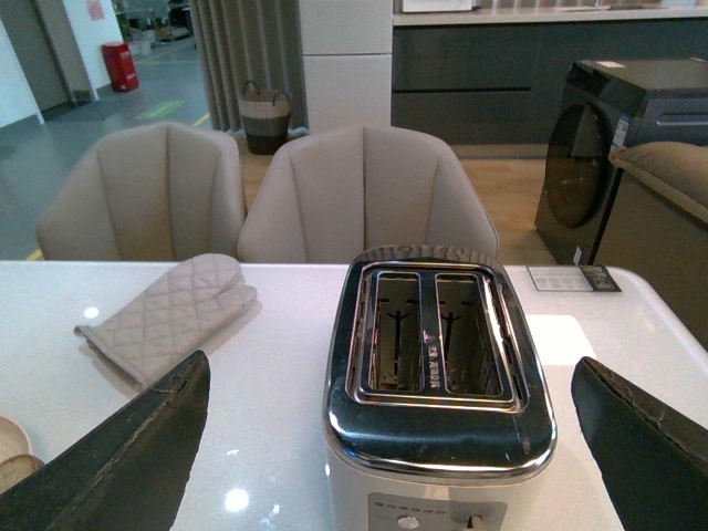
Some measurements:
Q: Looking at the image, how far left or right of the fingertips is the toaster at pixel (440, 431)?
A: 4.4 centimeters to the right
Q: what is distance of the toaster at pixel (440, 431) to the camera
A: 26.8 centimeters
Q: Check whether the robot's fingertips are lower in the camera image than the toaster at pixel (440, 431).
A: no
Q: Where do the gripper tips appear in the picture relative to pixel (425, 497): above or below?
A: above
